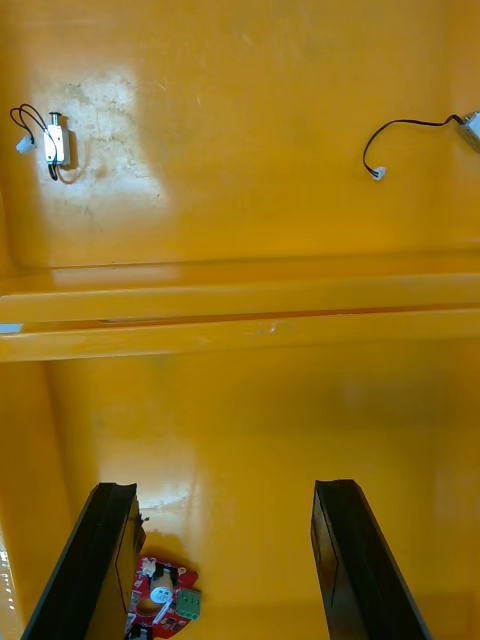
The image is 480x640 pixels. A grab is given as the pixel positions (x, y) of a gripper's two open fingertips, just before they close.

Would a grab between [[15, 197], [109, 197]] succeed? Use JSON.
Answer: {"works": false, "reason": "misses"}

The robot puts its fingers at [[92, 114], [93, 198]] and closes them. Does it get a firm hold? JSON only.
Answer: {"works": false, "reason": "misses"}

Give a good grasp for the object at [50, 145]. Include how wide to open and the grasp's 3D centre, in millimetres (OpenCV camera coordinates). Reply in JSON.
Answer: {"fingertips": [[57, 96], [58, 182]], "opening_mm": 47, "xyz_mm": [-100, -99, 227]}

